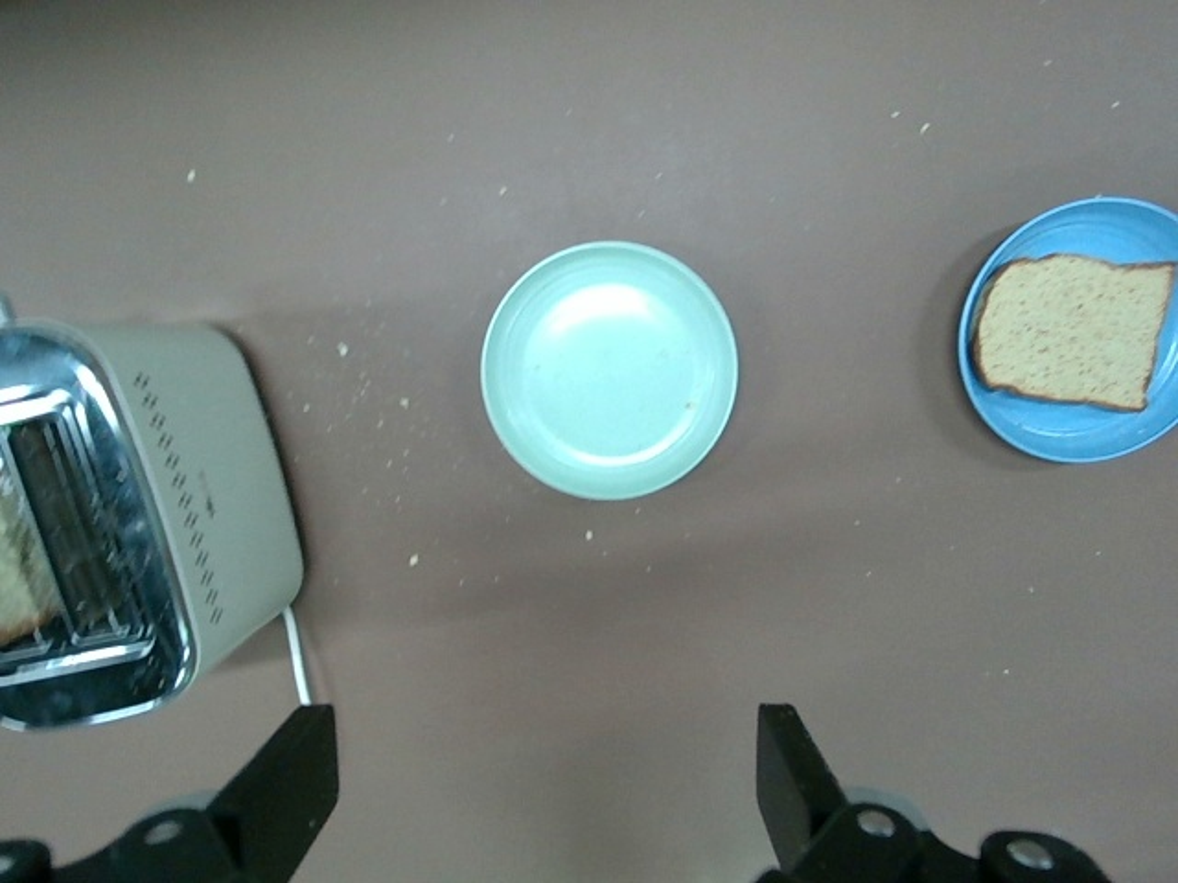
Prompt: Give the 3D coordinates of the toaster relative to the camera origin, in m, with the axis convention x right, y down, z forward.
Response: [-0.266, 0.053, 0.423]

